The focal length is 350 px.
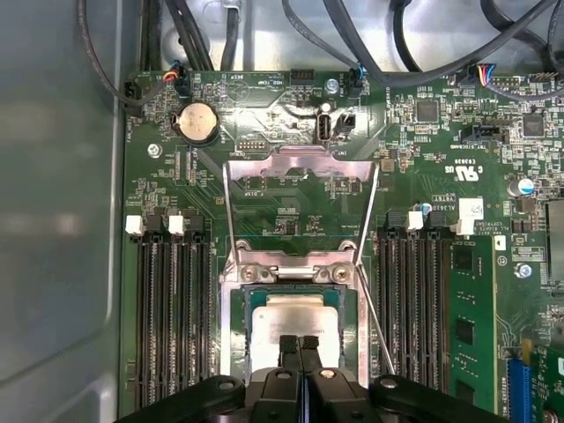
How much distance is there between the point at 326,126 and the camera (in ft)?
0.571

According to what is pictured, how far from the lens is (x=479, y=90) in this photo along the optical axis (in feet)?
0.619

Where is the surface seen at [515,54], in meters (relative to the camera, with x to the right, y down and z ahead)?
(0.137, -0.094, 0.201)

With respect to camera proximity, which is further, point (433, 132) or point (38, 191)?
point (433, 132)

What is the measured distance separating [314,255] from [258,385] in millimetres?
77

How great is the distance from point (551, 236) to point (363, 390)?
147 mm

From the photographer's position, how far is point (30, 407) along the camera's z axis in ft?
0.394

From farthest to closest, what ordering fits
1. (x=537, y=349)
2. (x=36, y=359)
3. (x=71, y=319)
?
(x=537, y=349)
(x=71, y=319)
(x=36, y=359)

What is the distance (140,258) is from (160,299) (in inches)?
0.92

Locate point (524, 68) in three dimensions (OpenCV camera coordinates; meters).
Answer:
(0.142, -0.085, 0.201)

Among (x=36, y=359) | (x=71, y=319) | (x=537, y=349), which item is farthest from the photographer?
(x=537, y=349)

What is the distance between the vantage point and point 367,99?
0.188m

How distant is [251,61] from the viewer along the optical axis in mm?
204

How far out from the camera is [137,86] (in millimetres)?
180

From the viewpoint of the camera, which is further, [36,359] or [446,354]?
[446,354]

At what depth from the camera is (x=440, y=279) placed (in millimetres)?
178

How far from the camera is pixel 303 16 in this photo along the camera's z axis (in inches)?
8.06

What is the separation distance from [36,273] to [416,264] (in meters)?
0.166

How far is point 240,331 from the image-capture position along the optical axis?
178mm

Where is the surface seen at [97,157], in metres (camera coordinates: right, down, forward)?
(-0.086, -0.027, 0.163)

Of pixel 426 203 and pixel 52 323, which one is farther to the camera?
pixel 426 203

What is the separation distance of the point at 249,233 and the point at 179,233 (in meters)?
0.036

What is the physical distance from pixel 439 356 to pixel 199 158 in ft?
0.527
